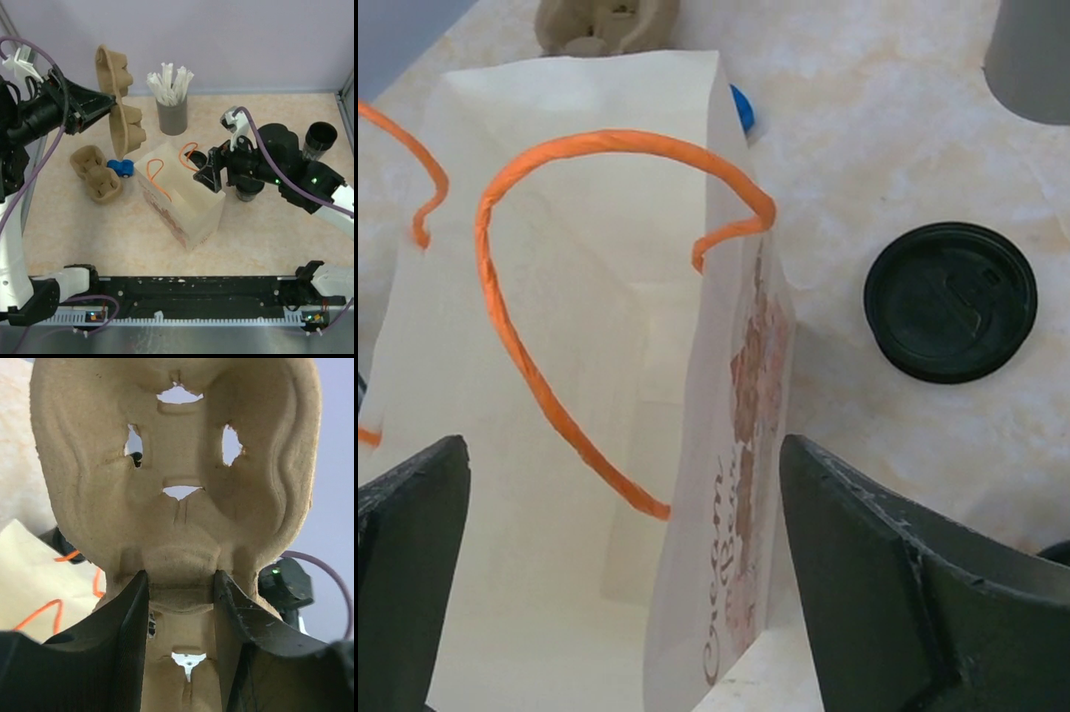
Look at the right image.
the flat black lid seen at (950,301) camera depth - 38 cm
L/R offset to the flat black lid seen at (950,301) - right by 19 cm
